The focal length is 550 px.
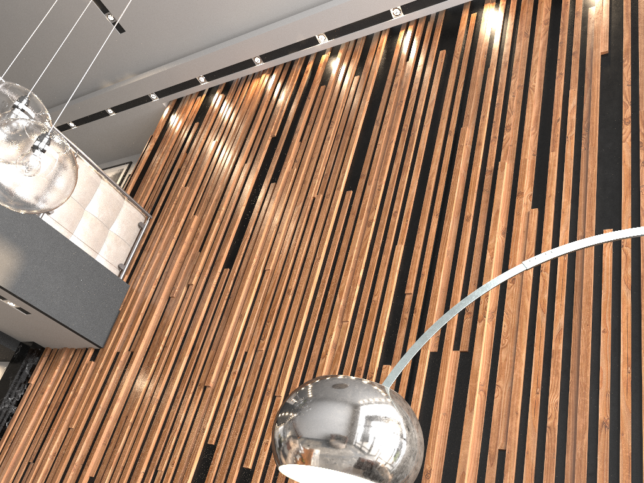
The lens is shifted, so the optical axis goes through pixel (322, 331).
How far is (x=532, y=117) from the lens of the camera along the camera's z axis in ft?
11.6

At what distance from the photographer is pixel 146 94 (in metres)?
6.17

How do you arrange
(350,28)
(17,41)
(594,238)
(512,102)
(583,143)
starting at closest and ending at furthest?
(594,238), (583,143), (512,102), (350,28), (17,41)

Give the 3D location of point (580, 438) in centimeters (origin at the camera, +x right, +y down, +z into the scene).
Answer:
(114, 47, 244)

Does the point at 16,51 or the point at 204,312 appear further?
the point at 16,51

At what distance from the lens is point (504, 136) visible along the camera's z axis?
11.7 feet

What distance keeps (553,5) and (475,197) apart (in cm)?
178

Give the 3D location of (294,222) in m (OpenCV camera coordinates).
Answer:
(-0.21, -0.81, 4.13)

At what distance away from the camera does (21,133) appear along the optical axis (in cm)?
133

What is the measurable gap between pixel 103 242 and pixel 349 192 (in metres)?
2.14

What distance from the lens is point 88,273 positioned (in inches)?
173

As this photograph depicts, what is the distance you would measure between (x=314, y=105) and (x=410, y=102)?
1008 mm

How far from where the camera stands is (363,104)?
4438mm

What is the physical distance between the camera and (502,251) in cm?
314

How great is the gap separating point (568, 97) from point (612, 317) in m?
1.65

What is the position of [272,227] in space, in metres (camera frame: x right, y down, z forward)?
(-0.38, -0.80, 4.22)

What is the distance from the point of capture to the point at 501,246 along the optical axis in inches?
124

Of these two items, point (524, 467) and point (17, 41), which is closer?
point (524, 467)

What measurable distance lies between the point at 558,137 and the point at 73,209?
11.7 ft

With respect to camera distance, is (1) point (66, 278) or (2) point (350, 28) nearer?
(1) point (66, 278)

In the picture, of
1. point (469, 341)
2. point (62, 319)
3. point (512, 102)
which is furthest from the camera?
point (62, 319)

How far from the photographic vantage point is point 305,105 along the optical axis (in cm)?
482

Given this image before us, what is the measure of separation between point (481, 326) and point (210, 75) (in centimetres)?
432
